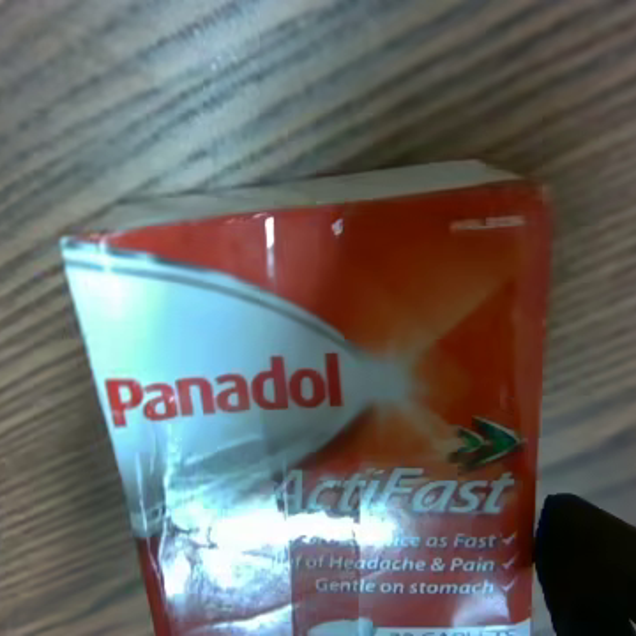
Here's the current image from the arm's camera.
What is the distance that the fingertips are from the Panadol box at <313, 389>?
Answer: 26 millimeters
